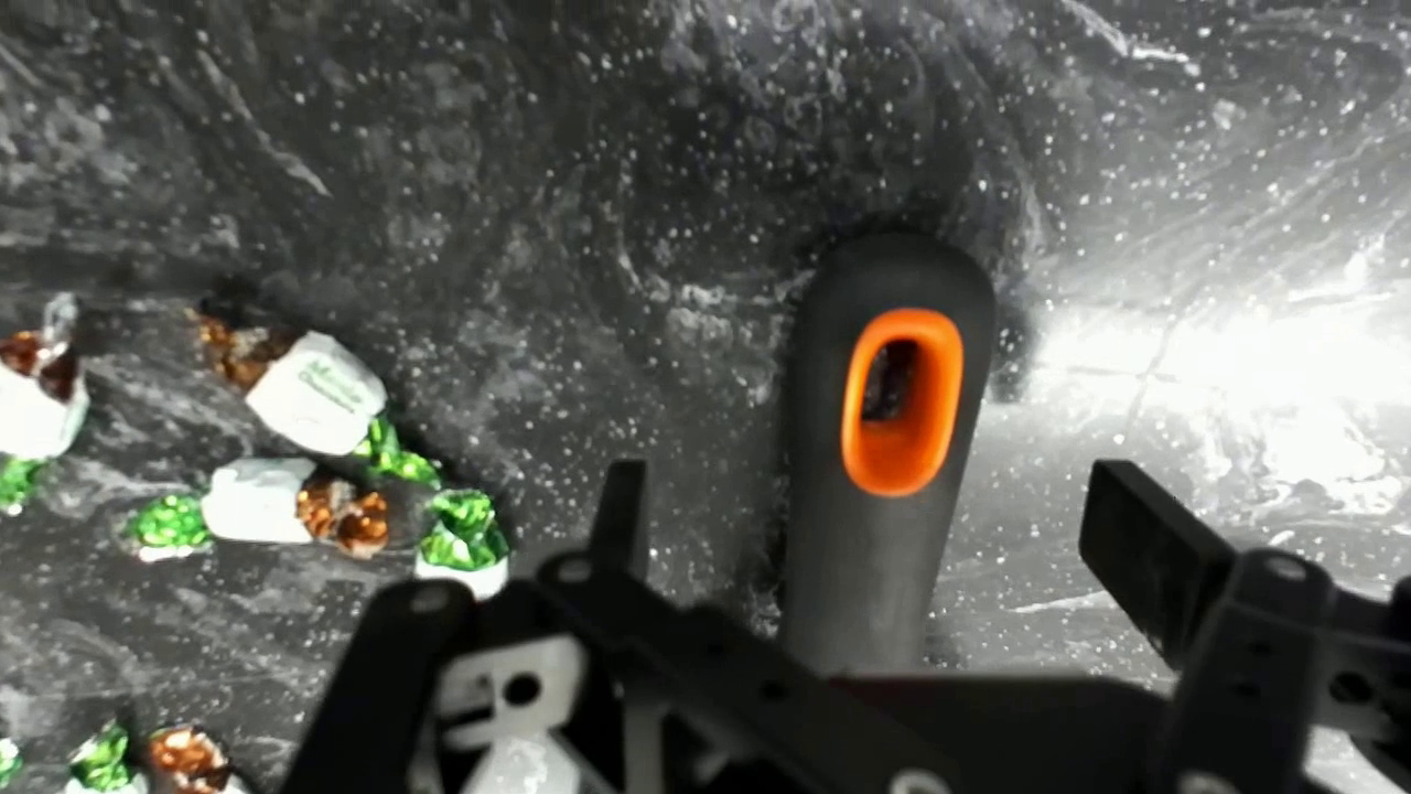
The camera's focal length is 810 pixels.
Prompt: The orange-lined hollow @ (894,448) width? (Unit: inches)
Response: 0.8 inches

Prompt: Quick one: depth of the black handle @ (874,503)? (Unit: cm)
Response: 15.7 centimetres

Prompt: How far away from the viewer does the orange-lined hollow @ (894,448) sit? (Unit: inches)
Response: 6.2 inches

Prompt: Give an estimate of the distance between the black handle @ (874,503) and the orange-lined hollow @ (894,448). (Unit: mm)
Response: 11 millimetres

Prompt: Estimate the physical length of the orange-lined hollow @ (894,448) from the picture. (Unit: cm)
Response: 3.6 centimetres

